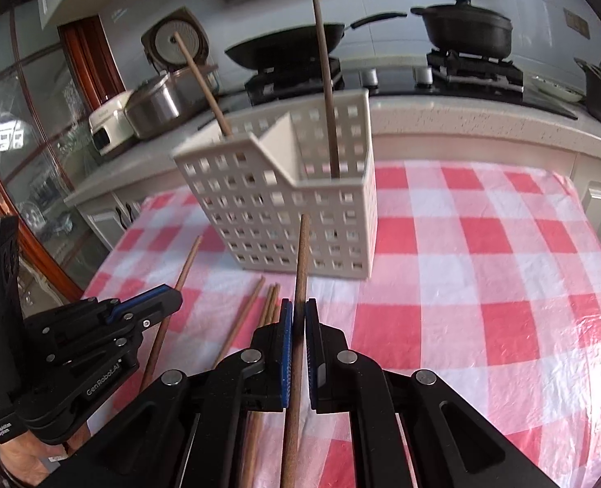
whats closer to the camera the point at (479, 304) or the point at (443, 432) -> the point at (443, 432)
Tell me how far into the scene the point at (338, 289) sits, measured from the camera. No need to be exact. -> 23cm
How far away does the point at (102, 362) sit from the point where this was shot? No need to be exact. -> 9cm
I'd like the distance from the camera to the point at (137, 63). No need to be exact. -> 78cm
Of the two, the point at (105, 379) and the point at (126, 154), which is closest to the camera? -> the point at (105, 379)
Kindly provide the distance between the point at (137, 63) and the point at (479, 304). No need to be exact. -> 144cm
The point at (338, 289) is how far from the point at (105, 379)? No need to be exact. -> 20cm
I'm wondering how far the point at (126, 154) is from the point at (443, 432). No need to be exact. -> 97cm
